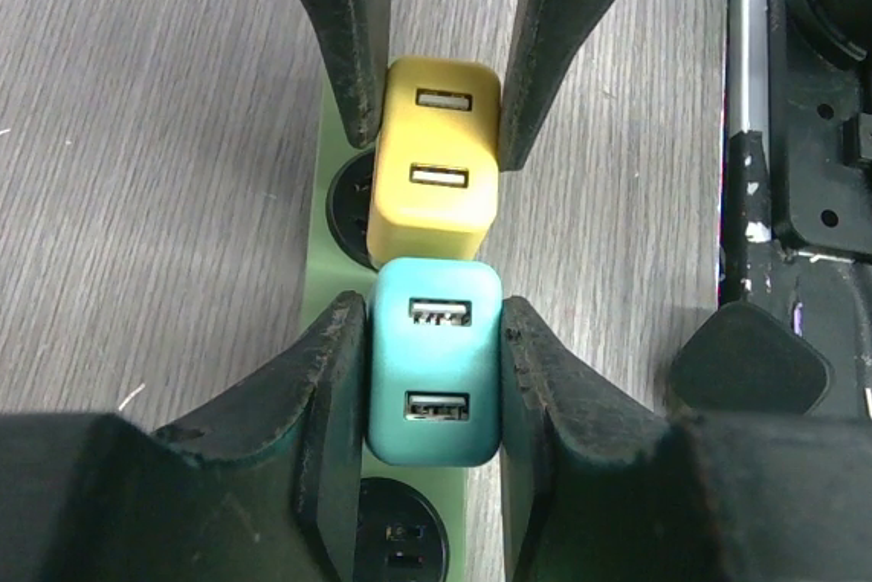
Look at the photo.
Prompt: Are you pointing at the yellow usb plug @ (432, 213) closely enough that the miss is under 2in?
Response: yep

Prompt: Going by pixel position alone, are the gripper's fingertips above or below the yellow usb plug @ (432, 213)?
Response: In the frame, the gripper's fingertips are below the yellow usb plug @ (432, 213).

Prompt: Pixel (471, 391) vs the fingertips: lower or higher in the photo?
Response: In the photo, pixel (471, 391) appears lower than the fingertips.

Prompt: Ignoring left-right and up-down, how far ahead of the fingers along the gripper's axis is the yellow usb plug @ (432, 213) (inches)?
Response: Looks like 0.3in.

